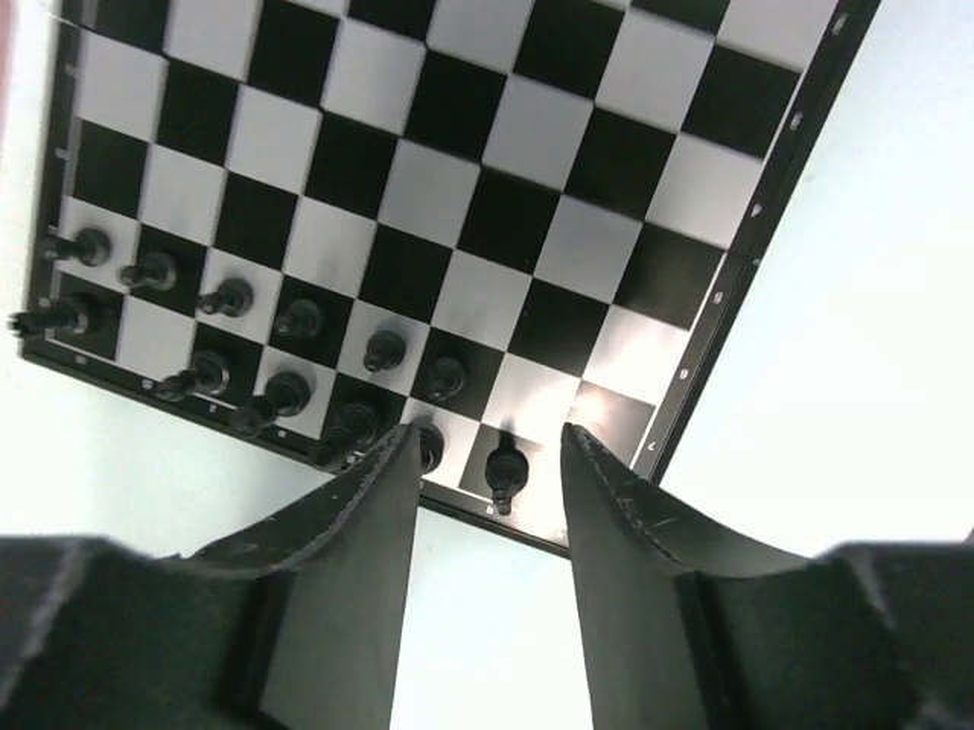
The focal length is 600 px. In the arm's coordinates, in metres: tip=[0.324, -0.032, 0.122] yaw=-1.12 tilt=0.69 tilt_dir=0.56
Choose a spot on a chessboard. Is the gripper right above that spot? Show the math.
Chessboard: at (332, 221)
Going straight down, the gripper lands at: (512, 368)
Gap right in the picture ≈ -0.068 m
Gap up in the picture ≈ 0.057 m
Picture right, in the arm's axes = (cos(yaw), sin(yaw)) = (cos(-1.12), sin(-1.12)) = (0.436, -0.900)
Picture up, in the arm's axes = (-sin(yaw), cos(yaw)) = (0.900, 0.436)
Move = gap right * picture right + gap up * picture up = -0.068 * (0.436, -0.900) + 0.057 * (0.900, 0.436) = (0.022, 0.086) m
Goal = tip + move = (0.324, -0.032) + (0.022, 0.086) = (0.346, 0.054) m
Length of the move = sqrt(0.022^2 + 0.086^2) = 0.089 m
Lined up (within 0.02 m)? 0.089 >= 0.02, so no
